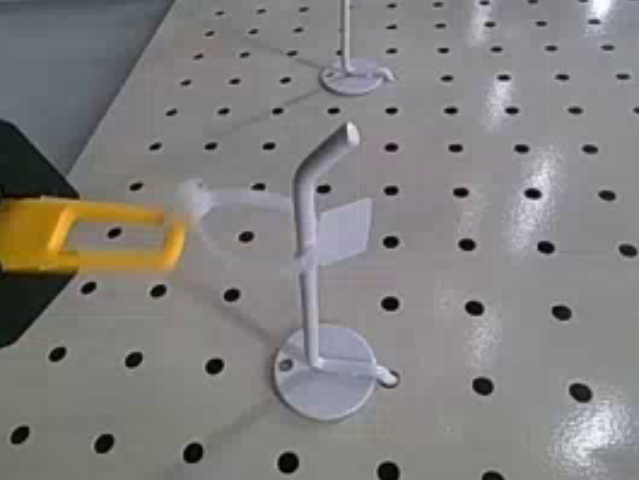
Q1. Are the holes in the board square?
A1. No, they're round.

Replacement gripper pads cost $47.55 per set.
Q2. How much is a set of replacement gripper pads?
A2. $47.55 per set

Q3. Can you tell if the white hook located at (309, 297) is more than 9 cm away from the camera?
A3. Yes.

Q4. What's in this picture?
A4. White metal hooks with round base plates are mounted on a light perforated board, with a yellow looped piece on a dark part reaching in from the left and a translucent tag by the nearer hook.

